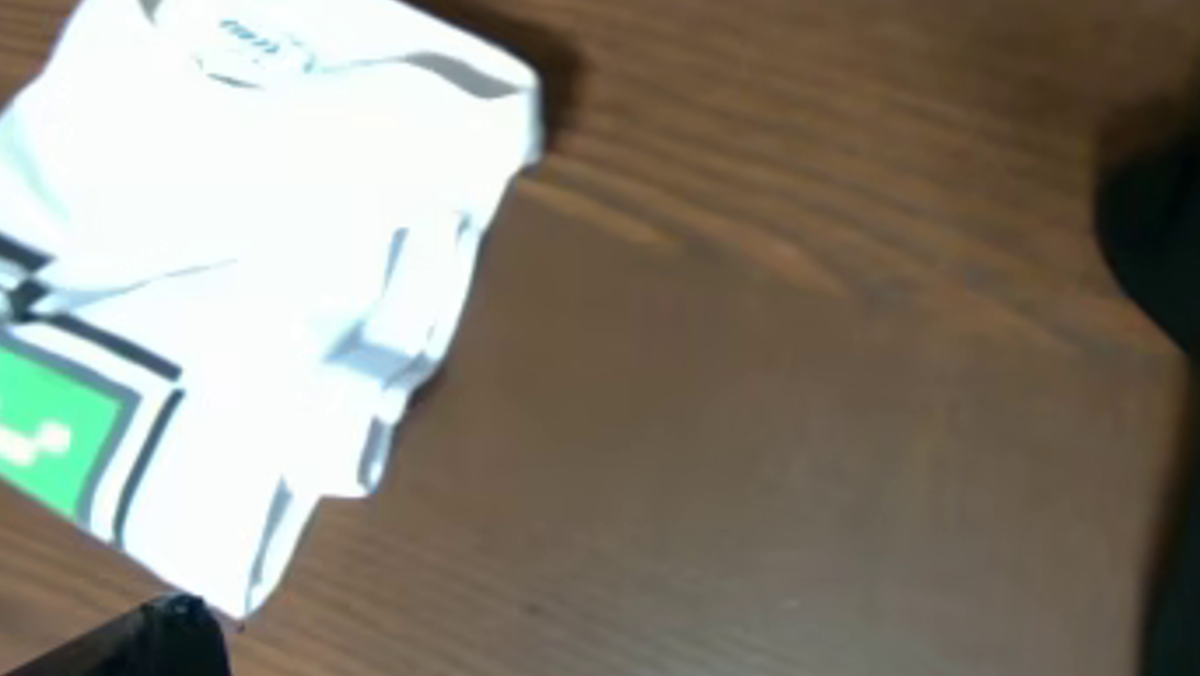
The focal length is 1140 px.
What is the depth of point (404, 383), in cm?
37.9
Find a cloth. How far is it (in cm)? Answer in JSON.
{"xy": [155, 309], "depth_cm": 37.3}
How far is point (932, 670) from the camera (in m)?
0.348
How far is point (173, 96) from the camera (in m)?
0.389
